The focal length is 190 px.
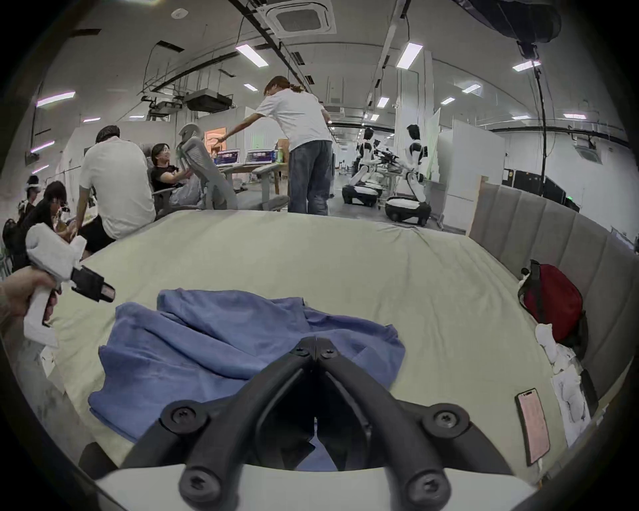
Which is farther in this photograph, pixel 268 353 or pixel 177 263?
pixel 177 263

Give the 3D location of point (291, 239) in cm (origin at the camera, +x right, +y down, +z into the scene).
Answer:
(-10.6, -6.2, 70.7)

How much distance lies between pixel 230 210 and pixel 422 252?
42.42 inches

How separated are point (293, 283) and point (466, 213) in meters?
3.133

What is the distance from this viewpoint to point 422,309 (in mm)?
388

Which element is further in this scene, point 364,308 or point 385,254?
point 385,254

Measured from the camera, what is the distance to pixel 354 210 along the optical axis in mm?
3173

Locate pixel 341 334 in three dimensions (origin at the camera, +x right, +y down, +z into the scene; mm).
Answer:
(36, 127, 287)

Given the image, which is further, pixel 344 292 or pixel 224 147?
pixel 224 147

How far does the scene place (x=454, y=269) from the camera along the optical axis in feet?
1.833

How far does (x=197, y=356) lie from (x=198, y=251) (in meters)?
0.462

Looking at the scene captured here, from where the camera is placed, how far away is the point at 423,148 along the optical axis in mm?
2159

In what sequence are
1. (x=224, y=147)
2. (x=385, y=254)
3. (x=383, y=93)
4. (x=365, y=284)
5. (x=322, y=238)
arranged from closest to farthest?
(x=365, y=284), (x=385, y=254), (x=322, y=238), (x=383, y=93), (x=224, y=147)

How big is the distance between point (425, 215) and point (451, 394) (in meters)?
2.777

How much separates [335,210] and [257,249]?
266.1cm

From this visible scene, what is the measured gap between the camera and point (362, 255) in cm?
62.4

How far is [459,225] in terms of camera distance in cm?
247.7

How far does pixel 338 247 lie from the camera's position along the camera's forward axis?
66.5 cm

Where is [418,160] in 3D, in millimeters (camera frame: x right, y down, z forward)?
(1396, -1348, 2239)

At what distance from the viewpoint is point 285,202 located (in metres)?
1.378

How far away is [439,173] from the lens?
2.703 m

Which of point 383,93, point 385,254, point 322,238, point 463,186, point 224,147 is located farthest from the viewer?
point 224,147

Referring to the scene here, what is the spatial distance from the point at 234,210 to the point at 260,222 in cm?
32.4
